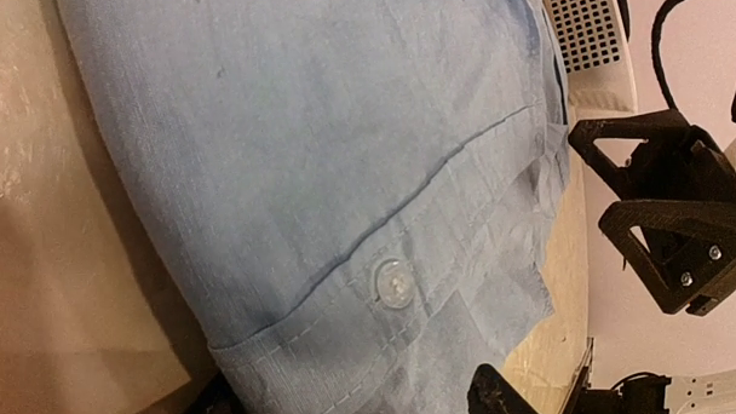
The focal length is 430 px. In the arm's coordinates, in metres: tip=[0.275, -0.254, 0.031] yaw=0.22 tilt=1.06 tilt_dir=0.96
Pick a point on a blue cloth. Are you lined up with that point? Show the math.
Blue cloth: at (317, 63)
Spot straight below the gripper: (320, 380)
Offset right in the image: about 0.006 m
Offset up in the image: about 0.088 m
Image right, in the arm's axes = (cos(yaw), sin(yaw)) = (cos(0.22), sin(0.22)) = (0.976, 0.218)
Image up, in the arm's axes = (-sin(yaw), cos(yaw)) = (-0.218, 0.976)
Move = offset right * image right + offset up * image up = 0.006 * (0.976, 0.218) + 0.088 * (-0.218, 0.976) = (-0.013, 0.087) m
Target = tip + move = (0.275, -0.254) + (-0.013, 0.087) = (0.262, -0.167) m
Distance to move = sqrt((-0.013)^2 + 0.087^2) = 0.088 m
Lined up (within 0.02 m)? 0.088 >= 0.02, so no
